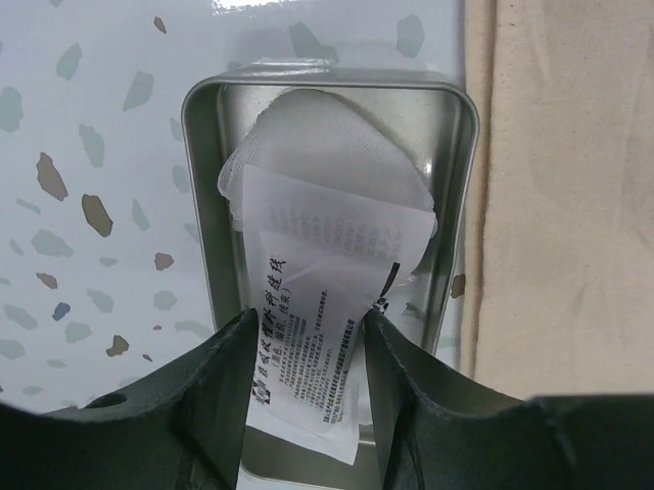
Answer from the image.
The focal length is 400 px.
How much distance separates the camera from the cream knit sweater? No cream knit sweater in this image
Find the depth of pixel (47, 232). About 182 millimeters
i need the depth for the white printed packet About 128 millimeters
